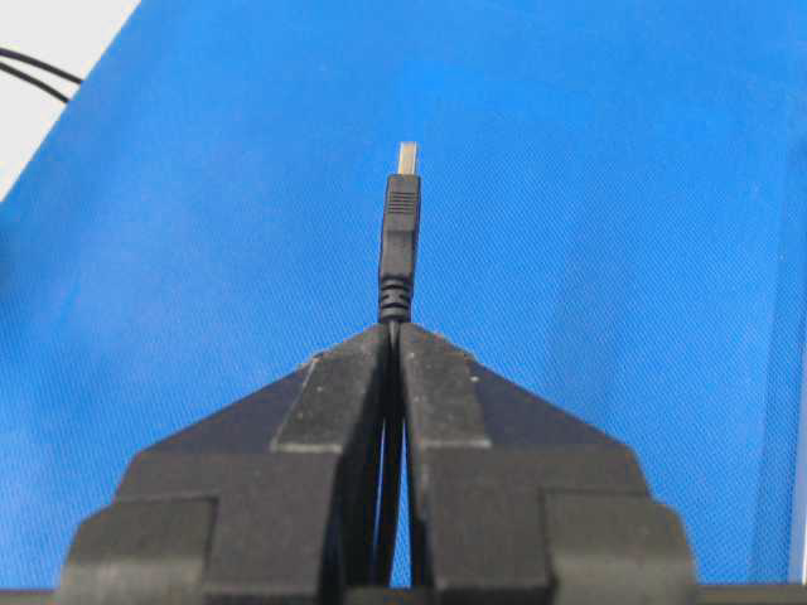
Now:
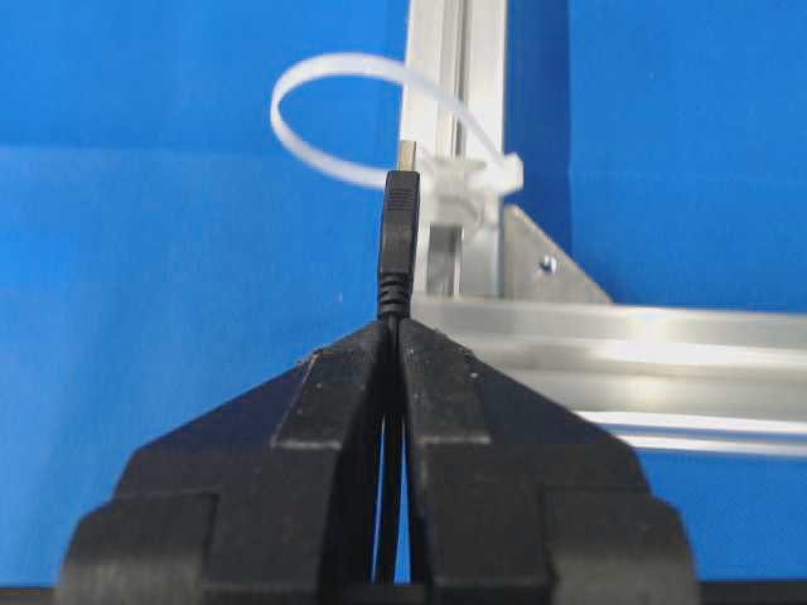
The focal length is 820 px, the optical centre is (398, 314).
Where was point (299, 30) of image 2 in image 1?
out of view
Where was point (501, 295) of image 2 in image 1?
out of view
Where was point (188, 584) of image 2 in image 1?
on the gripper
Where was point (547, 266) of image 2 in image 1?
out of view
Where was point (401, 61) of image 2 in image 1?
out of view
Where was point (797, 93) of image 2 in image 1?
out of view
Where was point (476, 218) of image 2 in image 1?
out of view
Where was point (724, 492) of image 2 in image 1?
out of view
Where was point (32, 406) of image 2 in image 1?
out of view
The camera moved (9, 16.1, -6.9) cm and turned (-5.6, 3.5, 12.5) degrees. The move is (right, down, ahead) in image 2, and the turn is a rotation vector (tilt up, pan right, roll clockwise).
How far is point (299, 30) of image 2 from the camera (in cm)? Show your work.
Match in image 1: out of view, so can't triangulate
Estimated depth ≈ 27.8 cm
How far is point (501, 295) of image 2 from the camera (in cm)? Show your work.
Match in image 1: out of view, so can't triangulate
Estimated depth ≈ 20.8 cm
